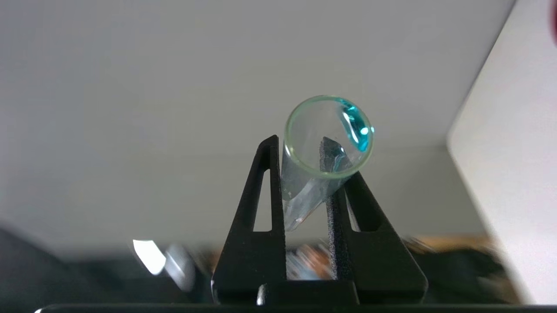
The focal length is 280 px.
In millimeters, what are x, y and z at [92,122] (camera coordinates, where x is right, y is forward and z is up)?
(-331, 503, 57)

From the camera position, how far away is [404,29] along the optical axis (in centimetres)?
36.7

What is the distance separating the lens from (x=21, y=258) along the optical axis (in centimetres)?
84.1

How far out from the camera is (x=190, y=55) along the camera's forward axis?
1.300ft

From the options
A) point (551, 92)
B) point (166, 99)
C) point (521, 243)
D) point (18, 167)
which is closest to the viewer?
point (551, 92)

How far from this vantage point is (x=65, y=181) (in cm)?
63.6

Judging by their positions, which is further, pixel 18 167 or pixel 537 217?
pixel 18 167

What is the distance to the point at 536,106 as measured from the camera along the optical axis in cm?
31.7

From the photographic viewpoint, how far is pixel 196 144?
1.776 ft

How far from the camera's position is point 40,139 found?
1.759ft

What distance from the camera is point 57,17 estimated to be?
1.177 feet

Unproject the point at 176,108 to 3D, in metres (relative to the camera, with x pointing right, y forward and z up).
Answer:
(-0.167, 0.473, 0.078)

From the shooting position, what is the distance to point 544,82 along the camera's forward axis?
30.5 cm

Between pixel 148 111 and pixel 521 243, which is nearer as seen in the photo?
pixel 521 243

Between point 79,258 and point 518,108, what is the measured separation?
3.998ft

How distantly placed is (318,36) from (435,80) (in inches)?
8.02

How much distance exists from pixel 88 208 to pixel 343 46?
734 mm

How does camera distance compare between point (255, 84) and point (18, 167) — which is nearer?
point (255, 84)

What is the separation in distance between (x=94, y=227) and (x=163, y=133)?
0.497m

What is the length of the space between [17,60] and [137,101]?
0.169 meters

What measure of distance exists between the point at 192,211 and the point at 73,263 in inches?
20.57

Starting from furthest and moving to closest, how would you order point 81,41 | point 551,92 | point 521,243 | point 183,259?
1. point 183,259
2. point 81,41
3. point 521,243
4. point 551,92

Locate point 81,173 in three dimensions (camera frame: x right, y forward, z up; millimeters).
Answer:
(-428, 613, -42)
